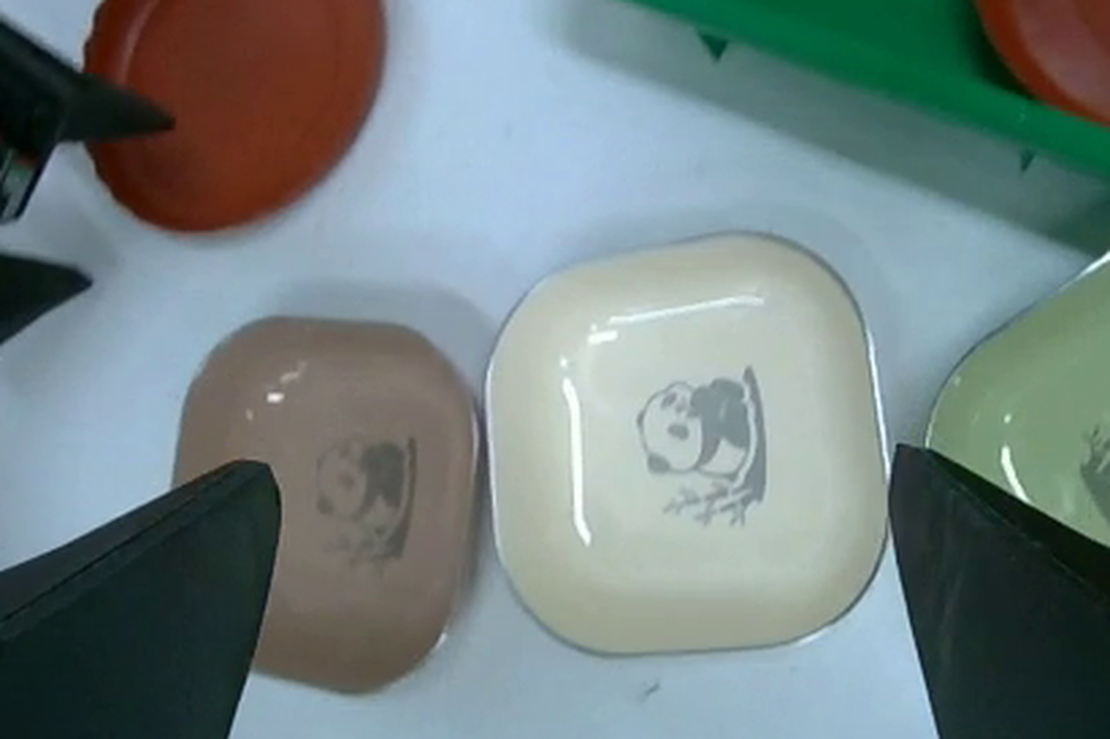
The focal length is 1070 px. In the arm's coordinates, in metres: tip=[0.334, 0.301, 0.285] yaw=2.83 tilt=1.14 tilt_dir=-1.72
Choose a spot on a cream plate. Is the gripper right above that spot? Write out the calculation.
Cream plate: at (683, 412)
Spot straight below the gripper: (852, 552)
Offset right in the picture ≈ -0.059 m
Offset up in the picture ≈ 0.053 m
Picture right, in the arm's axes = (cos(yaw), sin(yaw)) = (cos(2.83), sin(2.83)) = (-0.952, 0.307)
Picture up, in the arm's axes = (-sin(yaw), cos(yaw)) = (-0.307, -0.952)
Move = offset right * picture right + offset up * picture up = -0.059 * (-0.952, 0.307) + 0.053 * (-0.307, -0.952) = (0.040, -0.069) m
New position = tip + move = (0.334, 0.301) + (0.040, -0.069) = (0.374, 0.232) m
Distance to move = sqrt(0.040^2 + (-0.069)^2) = 0.080 m
Lined up (within 0.02 m)? 0.080 >= 0.02, so no
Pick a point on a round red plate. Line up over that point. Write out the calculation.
Round red plate: at (239, 20)
Spot straight below the gripper: (852, 552)
Offset right in the picture ≈ -0.273 m
Offset up in the picture ≈ 0.258 m
Picture right, in the arm's axes = (cos(yaw), sin(yaw)) = (cos(2.83), sin(2.83)) = (-0.952, 0.307)
Picture up, in the arm's axes = (-sin(yaw), cos(yaw)) = (-0.307, -0.952)
Move = offset right * picture right + offset up * picture up = -0.273 * (-0.952, 0.307) + 0.258 * (-0.307, -0.952) = (0.181, -0.329) m
New position = tip + move = (0.334, 0.301) + (0.181, -0.329) = (0.515, -0.028) m
Distance to move = sqrt(0.181^2 + (-0.329)^2) = 0.376 m
Lined up to begin with (within 0.02 m)? 0.376 >= 0.02, so no
